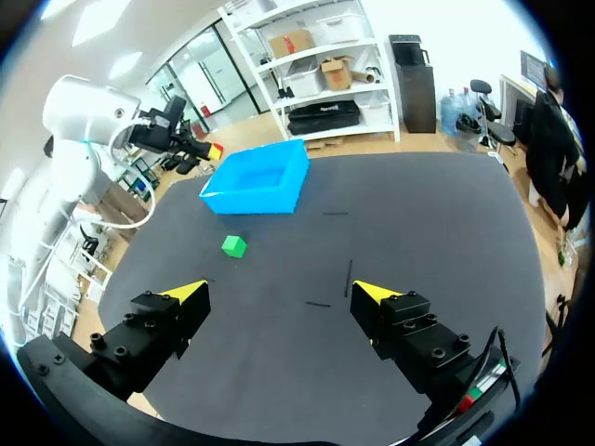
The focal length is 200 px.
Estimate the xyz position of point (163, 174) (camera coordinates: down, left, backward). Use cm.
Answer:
(-87.4, 254.5, -342.2)

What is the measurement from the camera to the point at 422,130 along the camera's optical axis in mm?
1422

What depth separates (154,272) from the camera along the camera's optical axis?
0.431m

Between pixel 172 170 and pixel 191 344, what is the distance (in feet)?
12.479

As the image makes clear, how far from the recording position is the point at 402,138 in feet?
4.951

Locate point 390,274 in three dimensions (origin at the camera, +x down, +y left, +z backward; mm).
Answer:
(81, -144, -238)

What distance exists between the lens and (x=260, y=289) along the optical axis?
0.302 metres

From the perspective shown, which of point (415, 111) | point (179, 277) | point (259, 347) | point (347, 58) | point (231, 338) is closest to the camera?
point (259, 347)

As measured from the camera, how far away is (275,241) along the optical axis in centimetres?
35.8

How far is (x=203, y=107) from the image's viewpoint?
347.0 cm

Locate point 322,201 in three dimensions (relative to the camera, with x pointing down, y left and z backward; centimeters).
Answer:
(-3.0, -6.9, -37.9)

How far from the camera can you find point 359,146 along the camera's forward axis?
1661 millimetres

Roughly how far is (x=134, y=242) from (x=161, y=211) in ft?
0.569

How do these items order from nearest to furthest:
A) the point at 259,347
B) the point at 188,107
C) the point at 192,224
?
the point at 259,347 < the point at 192,224 < the point at 188,107

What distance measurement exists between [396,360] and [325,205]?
1.069 feet

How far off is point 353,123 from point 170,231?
1.721m

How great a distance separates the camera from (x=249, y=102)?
3.324m

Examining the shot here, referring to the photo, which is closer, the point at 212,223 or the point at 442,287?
the point at 442,287

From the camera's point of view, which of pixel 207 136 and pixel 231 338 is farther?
pixel 207 136

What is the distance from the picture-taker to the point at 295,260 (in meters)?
0.315

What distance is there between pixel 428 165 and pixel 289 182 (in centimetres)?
29.7

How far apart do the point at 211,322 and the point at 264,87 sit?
6.007 ft

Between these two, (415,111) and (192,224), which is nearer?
(192,224)
